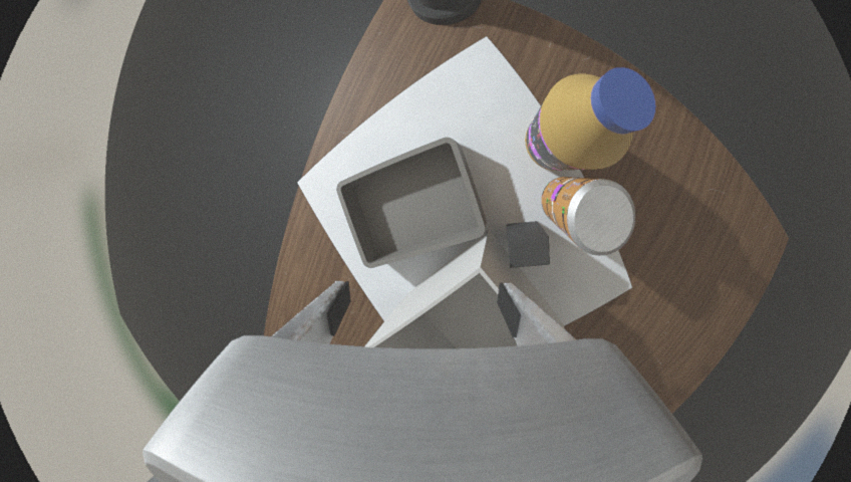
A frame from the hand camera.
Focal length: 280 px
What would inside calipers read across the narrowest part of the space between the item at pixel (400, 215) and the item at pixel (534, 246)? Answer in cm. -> 2.2
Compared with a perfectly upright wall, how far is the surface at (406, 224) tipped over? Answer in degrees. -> 90
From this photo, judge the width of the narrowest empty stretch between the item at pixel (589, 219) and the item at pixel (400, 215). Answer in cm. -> 6.5
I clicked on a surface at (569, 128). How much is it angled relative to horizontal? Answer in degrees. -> 64
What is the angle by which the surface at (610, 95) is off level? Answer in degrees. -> 0
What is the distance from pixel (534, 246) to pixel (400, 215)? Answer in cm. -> 16.5
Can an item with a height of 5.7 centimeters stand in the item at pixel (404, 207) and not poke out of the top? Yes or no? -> no
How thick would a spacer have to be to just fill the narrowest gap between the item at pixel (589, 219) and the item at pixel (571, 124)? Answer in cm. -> 0.7
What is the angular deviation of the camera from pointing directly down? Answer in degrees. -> 20
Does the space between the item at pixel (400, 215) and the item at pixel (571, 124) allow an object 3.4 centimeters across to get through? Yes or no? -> yes
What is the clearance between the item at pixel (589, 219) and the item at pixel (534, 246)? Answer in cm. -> 1.2
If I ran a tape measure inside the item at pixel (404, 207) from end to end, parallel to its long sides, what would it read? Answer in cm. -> 13.5
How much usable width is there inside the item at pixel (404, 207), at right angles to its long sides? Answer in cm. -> 9.5
